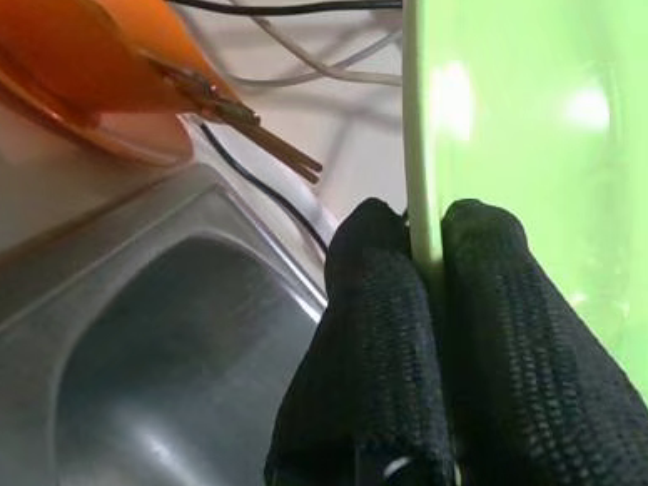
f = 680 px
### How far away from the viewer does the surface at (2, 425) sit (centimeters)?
It's 18.4 cm away.

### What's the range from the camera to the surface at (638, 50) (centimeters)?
I'd say 21.3 cm.

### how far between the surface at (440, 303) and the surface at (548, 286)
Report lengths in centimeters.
I'd say 1.4 cm.

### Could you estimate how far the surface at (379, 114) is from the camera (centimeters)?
The surface at (379, 114) sits about 58.5 cm away.

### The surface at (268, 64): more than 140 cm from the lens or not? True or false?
false

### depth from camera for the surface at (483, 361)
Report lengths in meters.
Around 0.067 m.

